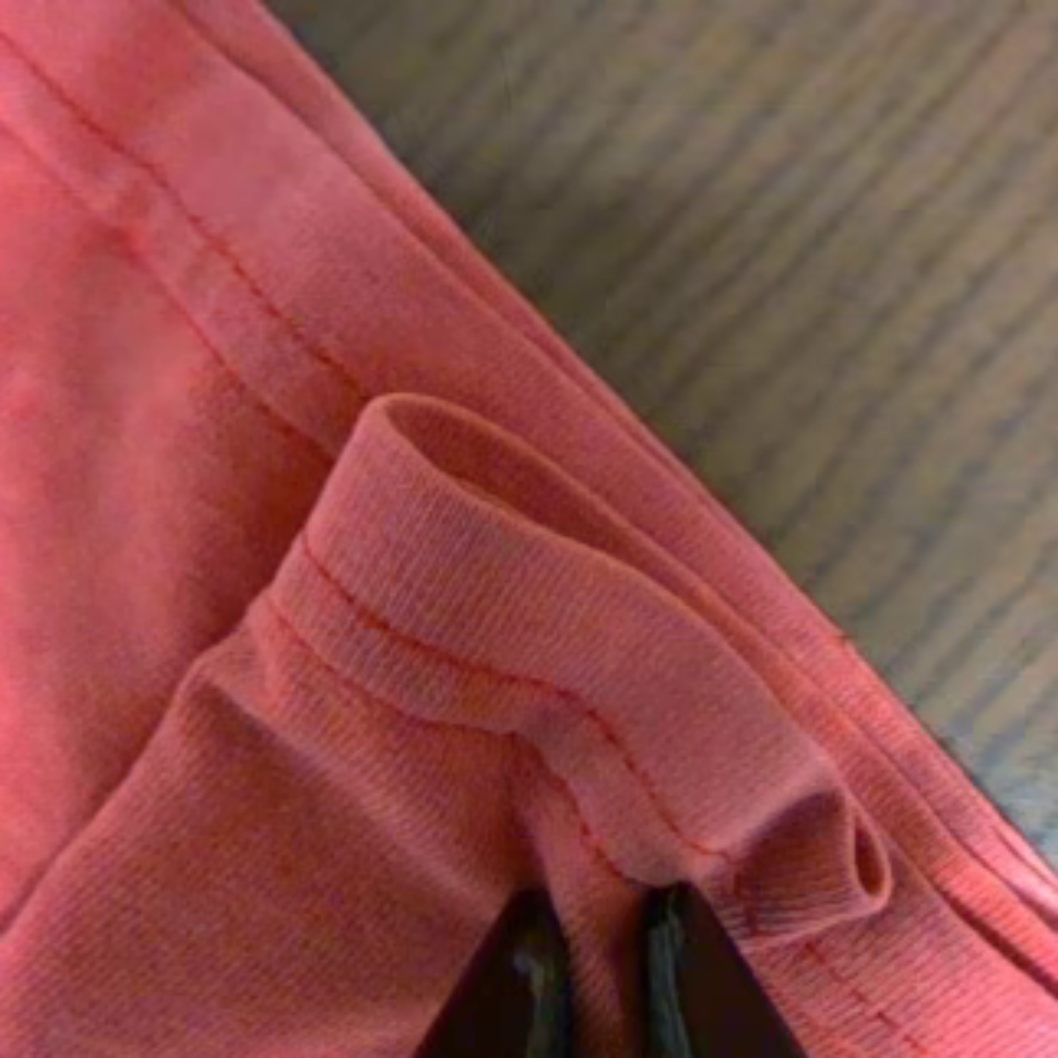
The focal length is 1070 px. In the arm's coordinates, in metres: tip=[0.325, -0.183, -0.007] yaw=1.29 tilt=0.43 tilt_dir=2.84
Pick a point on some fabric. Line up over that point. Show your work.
Fabric: at (171, 623)
Spot straight below the gripper: (594, 972)
Offset right in the picture ≈ -0.039 m
Offset up in the picture ≈ 0.031 m
Picture right, in the arm's axes = (cos(yaw), sin(yaw)) = (cos(1.29), sin(1.29)) = (0.277, 0.961)
Picture up, in the arm's axes = (-sin(yaw), cos(yaw)) = (-0.961, 0.277)
Move = offset right · picture right + offset up · picture up = -0.039 · (0.277, 0.961) + 0.031 · (-0.961, 0.277) = (-0.041, -0.029) m
Target = tip + move = (0.325, -0.183) + (-0.041, -0.029) = (0.284, -0.212) m
Distance to move = √((-0.041)² + (-0.029)²) = 0.050 m
Lined up already (within 0.02 m)? 0.050 ≥ 0.02, so no
